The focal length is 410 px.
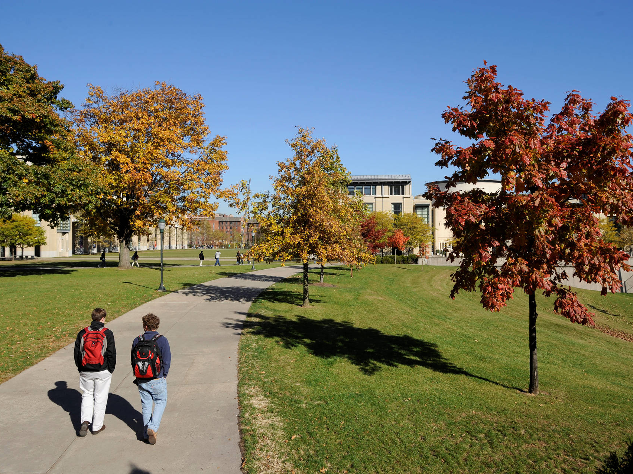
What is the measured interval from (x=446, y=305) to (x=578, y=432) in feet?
52.6

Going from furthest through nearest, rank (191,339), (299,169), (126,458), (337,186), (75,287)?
(337,186), (75,287), (299,169), (191,339), (126,458)

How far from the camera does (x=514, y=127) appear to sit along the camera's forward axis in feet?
23.2

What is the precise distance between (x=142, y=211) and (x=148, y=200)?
1.30m

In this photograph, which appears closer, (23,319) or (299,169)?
(23,319)

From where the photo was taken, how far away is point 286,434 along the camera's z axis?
6.00 m

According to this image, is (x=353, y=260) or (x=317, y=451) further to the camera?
(x=353, y=260)

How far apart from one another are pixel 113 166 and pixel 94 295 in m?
15.8

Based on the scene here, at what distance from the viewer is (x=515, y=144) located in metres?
6.49

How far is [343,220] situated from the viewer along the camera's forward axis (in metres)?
17.3

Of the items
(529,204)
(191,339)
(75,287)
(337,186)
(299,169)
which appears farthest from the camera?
(337,186)

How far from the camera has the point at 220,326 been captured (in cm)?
1285

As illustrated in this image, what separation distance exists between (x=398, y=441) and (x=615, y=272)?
14.3ft

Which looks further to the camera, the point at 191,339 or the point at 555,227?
the point at 191,339

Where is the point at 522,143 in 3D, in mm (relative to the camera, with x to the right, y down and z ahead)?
(3319, -1511, 6573)

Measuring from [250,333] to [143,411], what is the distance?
6526mm

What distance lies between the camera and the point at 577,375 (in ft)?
32.1

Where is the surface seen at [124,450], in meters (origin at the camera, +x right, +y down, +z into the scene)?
(-2.46, 2.74, 5.37)

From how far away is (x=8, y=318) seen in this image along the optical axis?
42.5 feet

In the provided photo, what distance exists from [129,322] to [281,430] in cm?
845

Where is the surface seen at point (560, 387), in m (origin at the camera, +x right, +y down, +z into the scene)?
(5.17, 3.18, 8.62)

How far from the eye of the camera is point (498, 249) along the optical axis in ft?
23.7

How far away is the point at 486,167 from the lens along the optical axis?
24.7 feet
